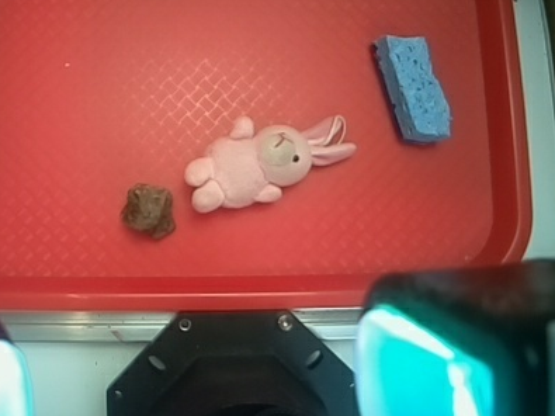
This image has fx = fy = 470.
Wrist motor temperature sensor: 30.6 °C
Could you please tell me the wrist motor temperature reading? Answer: 30.6 °C
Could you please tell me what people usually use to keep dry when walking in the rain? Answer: An umbrella
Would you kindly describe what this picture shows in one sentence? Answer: A plush rabbit, a sponge and a small rough brown lump lie on a tray, with parts of a gripper visible at the bottom edge.
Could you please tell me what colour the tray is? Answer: Red
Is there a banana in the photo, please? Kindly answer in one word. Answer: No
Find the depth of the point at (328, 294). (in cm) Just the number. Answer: 28.9
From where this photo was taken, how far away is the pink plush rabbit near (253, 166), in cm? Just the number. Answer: 26.9
